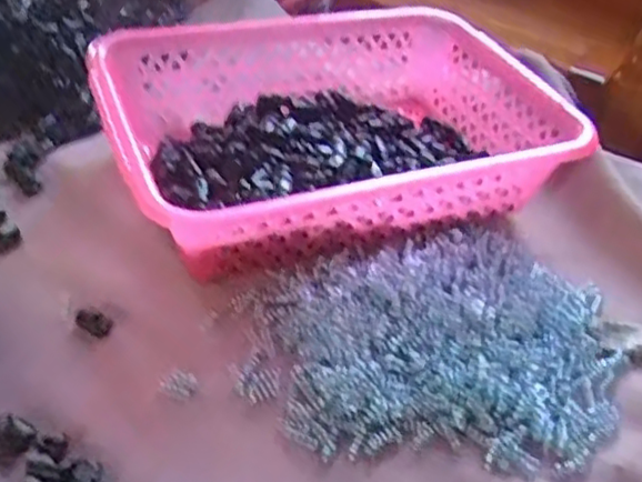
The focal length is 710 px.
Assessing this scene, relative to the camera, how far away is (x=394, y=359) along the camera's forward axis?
38.3 centimetres

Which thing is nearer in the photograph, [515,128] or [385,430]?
[385,430]

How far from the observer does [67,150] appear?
51.7 cm

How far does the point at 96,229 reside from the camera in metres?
0.452

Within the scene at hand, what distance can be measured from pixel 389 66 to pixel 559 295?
10.53 inches

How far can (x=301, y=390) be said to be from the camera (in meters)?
0.372

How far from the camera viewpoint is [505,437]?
1.197ft

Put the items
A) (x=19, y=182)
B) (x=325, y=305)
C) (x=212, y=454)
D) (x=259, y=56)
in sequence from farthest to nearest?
(x=259, y=56) → (x=19, y=182) → (x=325, y=305) → (x=212, y=454)

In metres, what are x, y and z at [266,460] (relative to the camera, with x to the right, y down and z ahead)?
(-0.027, 0.106, 0.344)

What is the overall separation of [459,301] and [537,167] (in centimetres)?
11.1

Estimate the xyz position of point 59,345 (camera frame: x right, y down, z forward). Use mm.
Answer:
(-143, 57, 385)

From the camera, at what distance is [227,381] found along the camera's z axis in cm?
37.5

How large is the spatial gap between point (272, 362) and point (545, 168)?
218 mm

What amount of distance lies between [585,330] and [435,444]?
130mm

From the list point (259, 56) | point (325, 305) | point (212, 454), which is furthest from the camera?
point (259, 56)

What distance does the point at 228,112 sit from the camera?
0.564m

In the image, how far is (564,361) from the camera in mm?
404

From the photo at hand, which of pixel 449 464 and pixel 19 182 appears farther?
pixel 19 182

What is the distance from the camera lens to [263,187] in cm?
44.5

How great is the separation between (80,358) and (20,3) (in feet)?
1.167

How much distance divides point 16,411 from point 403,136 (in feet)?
1.153

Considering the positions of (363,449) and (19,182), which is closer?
(363,449)

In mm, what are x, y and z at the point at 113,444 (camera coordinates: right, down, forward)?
(-98, 97, 336)
